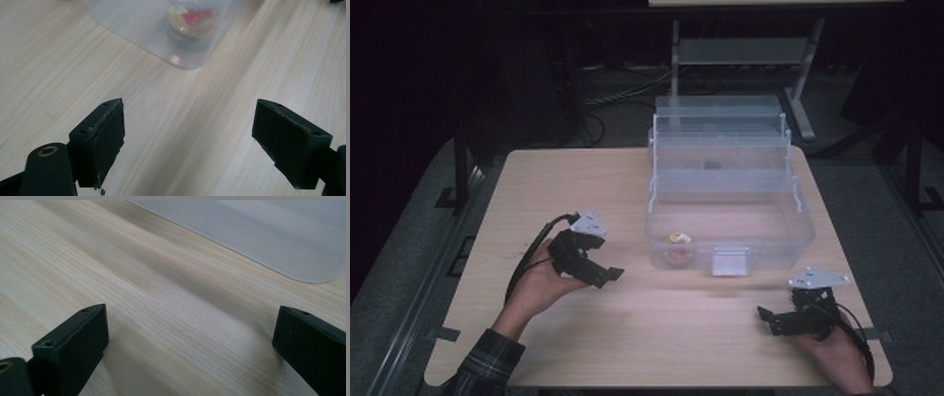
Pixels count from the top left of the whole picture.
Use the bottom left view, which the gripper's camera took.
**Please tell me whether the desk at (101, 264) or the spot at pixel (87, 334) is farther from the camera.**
desk at (101, 264)

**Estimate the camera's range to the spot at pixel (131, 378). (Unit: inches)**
3.6

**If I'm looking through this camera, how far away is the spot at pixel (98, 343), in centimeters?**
7.2

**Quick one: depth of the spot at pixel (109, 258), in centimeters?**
12.6

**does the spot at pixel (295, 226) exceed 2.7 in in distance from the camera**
yes

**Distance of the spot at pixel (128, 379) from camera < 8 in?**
yes

